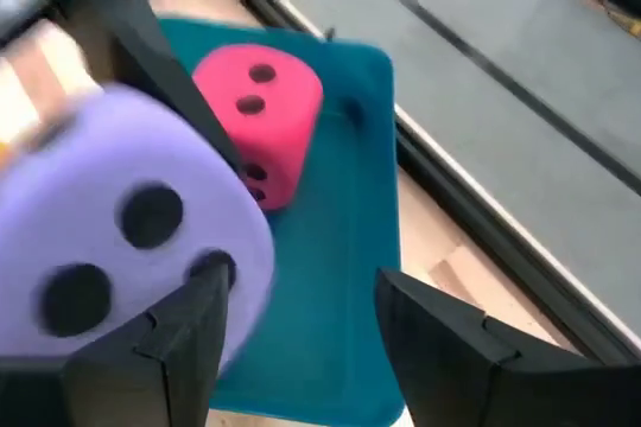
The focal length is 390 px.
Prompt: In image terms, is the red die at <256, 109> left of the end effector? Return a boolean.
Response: True

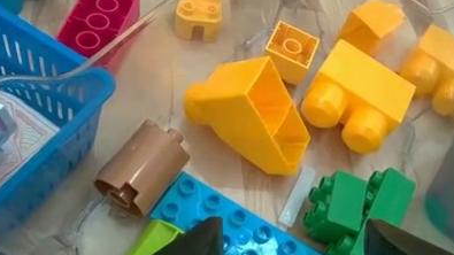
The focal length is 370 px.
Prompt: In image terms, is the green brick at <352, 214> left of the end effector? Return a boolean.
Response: False

